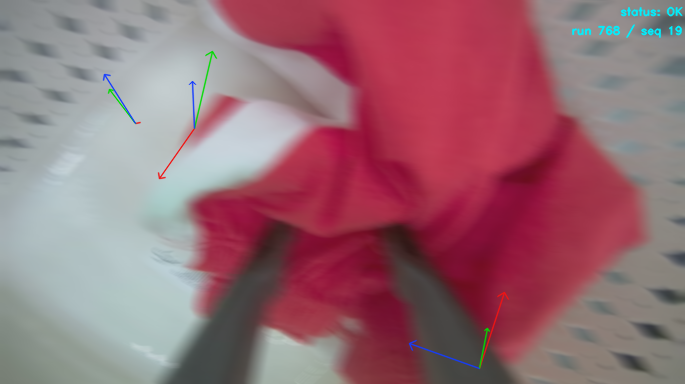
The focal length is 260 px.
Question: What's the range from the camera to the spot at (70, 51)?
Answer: 0.089m.

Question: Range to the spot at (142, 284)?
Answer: Roughly 0.129m from the viewpoint.

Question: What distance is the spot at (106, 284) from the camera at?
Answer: Its depth is about 0.124m.

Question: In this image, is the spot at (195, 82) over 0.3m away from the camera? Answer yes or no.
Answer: No

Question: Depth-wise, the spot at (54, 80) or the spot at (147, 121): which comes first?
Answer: The spot at (54, 80), it seems.

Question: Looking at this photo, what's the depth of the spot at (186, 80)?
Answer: About 0.122m from the camera.

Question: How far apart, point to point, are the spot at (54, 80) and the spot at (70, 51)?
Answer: It comes to 0.015m.

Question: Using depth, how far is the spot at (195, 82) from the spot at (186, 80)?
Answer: Around 0.004m.

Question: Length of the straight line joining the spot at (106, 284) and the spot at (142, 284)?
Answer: Straight line: 0.016m.

